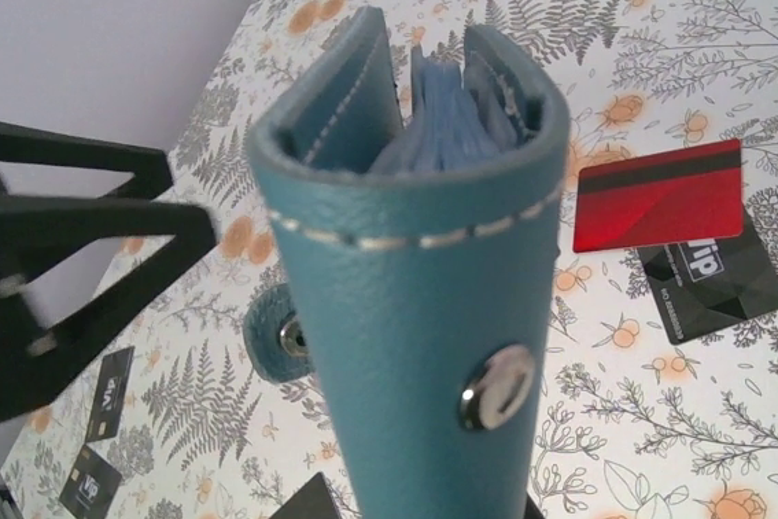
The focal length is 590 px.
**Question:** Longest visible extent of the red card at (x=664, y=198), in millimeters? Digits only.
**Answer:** 83

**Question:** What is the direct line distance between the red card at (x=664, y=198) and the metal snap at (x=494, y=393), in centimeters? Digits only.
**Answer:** 28.7

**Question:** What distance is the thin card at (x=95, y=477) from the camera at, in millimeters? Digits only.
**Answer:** 510

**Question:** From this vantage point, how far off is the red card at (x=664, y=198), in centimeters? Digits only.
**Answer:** 30.5

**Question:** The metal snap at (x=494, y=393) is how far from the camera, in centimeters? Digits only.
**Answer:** 4.6

